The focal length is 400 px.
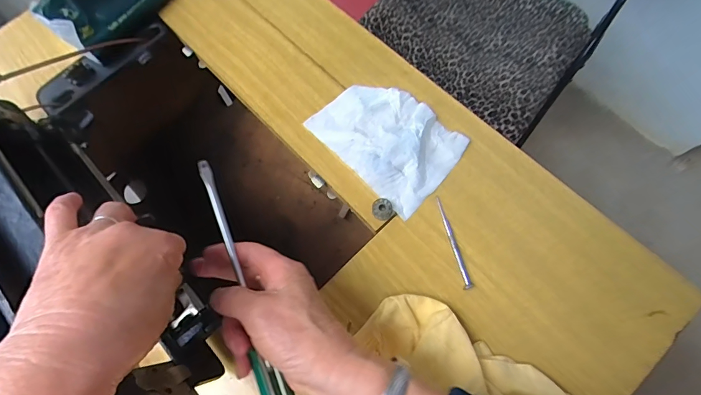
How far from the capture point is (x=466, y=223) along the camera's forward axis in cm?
40.7

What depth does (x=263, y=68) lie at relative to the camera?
19.25 inches

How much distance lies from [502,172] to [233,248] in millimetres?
282

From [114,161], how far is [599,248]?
2.310ft

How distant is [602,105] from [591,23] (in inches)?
19.06

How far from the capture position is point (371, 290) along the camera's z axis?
39.3 cm

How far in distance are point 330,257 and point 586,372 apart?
1.159 ft

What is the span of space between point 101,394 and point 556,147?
5.288 ft

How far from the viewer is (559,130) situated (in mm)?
1442

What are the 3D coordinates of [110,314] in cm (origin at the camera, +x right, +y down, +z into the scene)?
(-12.1, 5.9, 20.3)

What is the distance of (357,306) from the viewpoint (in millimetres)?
388

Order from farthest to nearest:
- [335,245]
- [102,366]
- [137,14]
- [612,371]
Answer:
1. [335,245]
2. [137,14]
3. [612,371]
4. [102,366]

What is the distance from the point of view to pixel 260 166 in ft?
2.141

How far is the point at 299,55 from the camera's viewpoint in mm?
493

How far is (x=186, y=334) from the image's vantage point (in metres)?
0.338

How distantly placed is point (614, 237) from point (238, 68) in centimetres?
45.2

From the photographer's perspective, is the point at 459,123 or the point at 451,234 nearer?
the point at 451,234

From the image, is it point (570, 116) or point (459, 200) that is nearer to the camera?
point (459, 200)

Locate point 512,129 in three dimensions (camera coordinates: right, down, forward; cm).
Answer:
(30.2, -12.6, 74.8)

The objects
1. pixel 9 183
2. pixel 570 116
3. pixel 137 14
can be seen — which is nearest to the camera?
pixel 9 183

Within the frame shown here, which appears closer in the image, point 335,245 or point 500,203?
point 500,203

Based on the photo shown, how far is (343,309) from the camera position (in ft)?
1.273

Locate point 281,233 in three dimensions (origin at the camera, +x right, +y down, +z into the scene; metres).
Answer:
(-0.109, 0.057, 0.627)
